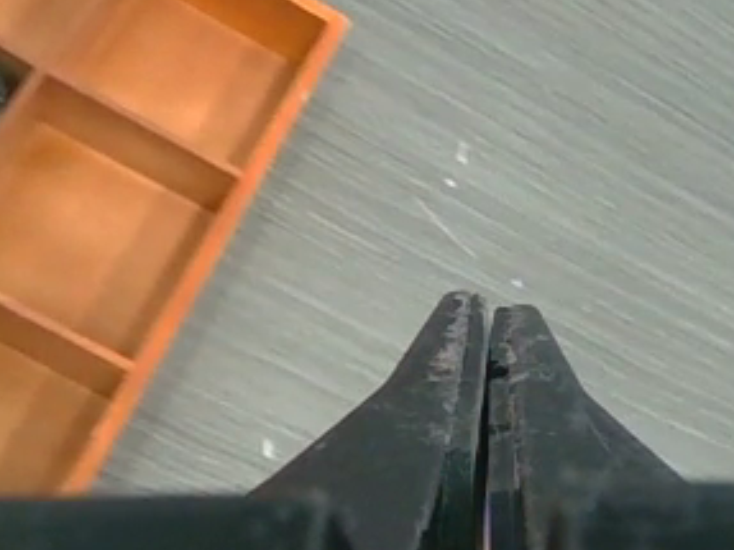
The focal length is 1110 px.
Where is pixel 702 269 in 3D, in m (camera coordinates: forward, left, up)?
(0.543, -0.169, 0.003)

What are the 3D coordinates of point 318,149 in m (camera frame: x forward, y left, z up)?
(0.498, 0.020, 0.056)

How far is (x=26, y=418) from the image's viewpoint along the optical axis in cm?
42.5

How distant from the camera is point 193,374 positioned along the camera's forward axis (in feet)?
1.483

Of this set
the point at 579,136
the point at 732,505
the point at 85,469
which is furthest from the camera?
the point at 579,136

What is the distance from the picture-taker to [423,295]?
1.617 feet

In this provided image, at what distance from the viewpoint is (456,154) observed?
0.518 metres

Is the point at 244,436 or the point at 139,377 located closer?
the point at 139,377

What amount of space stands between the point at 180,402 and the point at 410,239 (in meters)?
0.124

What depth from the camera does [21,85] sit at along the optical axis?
0.415 m

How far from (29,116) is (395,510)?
0.388m

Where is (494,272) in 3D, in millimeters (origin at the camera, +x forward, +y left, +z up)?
(507, -60, 2)

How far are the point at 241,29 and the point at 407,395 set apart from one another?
40.6 cm

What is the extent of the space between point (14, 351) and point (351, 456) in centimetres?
36.0

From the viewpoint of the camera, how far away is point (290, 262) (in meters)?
0.478

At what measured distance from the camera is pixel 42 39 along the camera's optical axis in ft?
1.536

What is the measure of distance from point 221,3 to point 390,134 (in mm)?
95

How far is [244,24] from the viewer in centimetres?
49.0

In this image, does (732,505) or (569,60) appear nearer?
(732,505)

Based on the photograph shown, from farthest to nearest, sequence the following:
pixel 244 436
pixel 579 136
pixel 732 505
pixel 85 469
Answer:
pixel 579 136 → pixel 244 436 → pixel 85 469 → pixel 732 505

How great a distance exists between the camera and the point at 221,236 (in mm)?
420

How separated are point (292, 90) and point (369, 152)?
0.066 m
